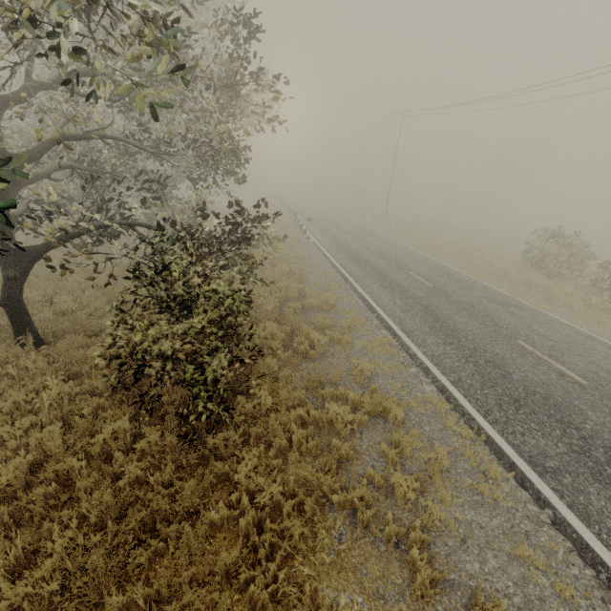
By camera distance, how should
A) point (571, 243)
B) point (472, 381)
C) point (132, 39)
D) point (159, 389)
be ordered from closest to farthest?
point (132, 39)
point (159, 389)
point (472, 381)
point (571, 243)

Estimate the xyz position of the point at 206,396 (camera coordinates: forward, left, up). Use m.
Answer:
(5.16, 1.67, -1.54)

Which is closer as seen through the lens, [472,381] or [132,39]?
[132,39]

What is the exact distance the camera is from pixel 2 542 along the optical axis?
3873mm

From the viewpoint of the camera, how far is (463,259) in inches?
856

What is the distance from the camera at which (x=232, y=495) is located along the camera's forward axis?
186 inches

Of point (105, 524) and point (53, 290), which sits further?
point (53, 290)

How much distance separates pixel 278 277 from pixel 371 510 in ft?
35.5

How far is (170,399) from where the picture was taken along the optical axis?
20.5 ft

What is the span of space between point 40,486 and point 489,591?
636 cm

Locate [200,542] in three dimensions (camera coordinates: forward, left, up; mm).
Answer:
(4258, 1457, -3306)

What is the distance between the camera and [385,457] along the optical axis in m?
5.63

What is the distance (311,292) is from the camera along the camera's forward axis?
12703 mm

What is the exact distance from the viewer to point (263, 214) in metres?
8.14

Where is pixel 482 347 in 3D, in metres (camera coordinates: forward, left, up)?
(9.25, -5.36, -1.29)

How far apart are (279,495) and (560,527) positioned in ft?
14.1

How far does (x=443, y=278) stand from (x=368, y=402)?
37.8 feet

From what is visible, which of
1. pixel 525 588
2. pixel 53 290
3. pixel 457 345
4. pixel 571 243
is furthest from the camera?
pixel 571 243

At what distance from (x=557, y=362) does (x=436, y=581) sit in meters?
7.54

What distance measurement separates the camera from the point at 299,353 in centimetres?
843

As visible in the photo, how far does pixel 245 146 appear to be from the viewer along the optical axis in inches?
380

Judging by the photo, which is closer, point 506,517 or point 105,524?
point 105,524
